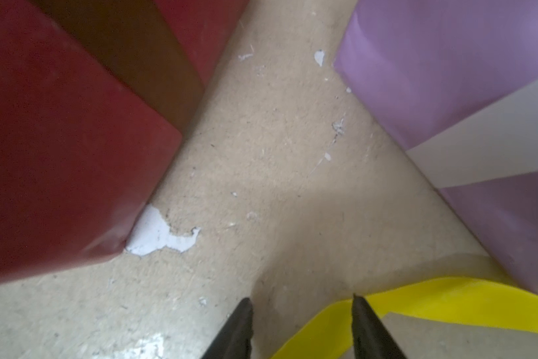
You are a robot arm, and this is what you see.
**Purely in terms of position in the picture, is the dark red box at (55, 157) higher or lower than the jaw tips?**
higher

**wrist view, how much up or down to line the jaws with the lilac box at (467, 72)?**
up: 8.6 centimetres

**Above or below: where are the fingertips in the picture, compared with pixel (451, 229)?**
below

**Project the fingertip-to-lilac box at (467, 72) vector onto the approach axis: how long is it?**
0.6 centimetres

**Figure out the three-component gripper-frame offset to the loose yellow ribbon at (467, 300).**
right: 7.3 centimetres / up: 0.0 centimetres / forward: 0.5 centimetres

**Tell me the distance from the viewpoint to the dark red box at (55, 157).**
5.1 centimetres

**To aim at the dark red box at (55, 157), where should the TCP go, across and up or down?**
left: 5.7 centimetres / up: 7.0 centimetres

